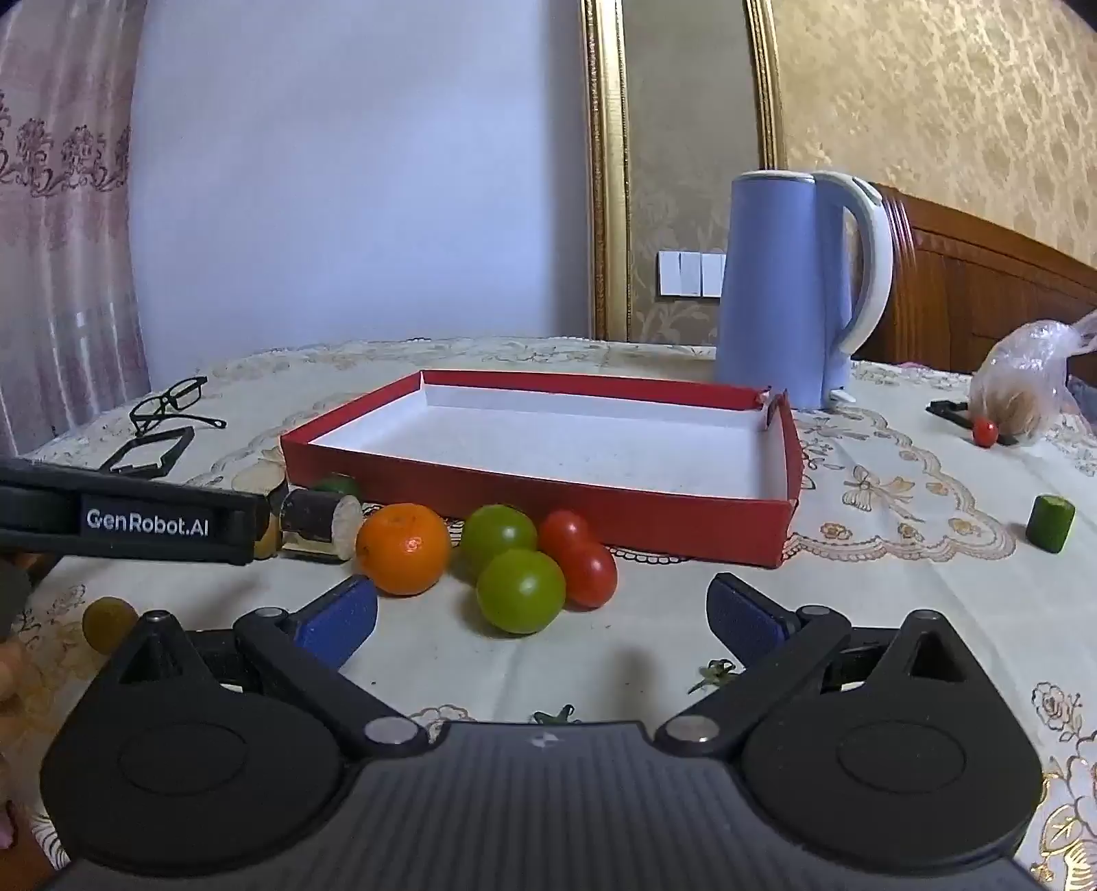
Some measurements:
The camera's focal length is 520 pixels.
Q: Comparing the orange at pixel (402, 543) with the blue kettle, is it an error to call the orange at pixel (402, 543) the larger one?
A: yes
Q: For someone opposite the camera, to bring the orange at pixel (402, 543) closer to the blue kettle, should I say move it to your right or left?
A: left
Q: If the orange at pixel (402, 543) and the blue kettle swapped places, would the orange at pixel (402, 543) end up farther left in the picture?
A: no
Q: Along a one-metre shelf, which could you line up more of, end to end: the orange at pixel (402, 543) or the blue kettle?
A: the orange
